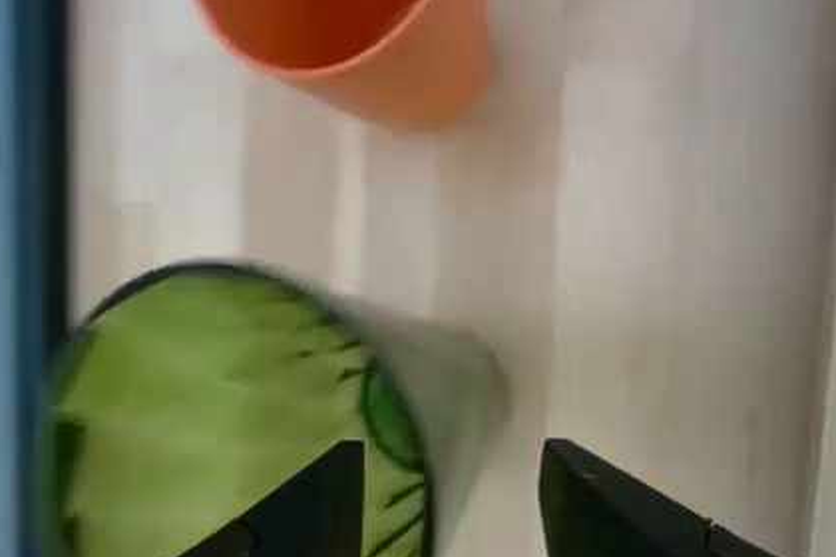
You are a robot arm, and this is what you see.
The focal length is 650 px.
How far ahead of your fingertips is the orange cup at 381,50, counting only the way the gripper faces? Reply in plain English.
Something like 8.7 cm.
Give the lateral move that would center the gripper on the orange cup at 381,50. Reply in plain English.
1.5 cm to the left.
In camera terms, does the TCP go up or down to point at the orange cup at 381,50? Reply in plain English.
Needs to go up.
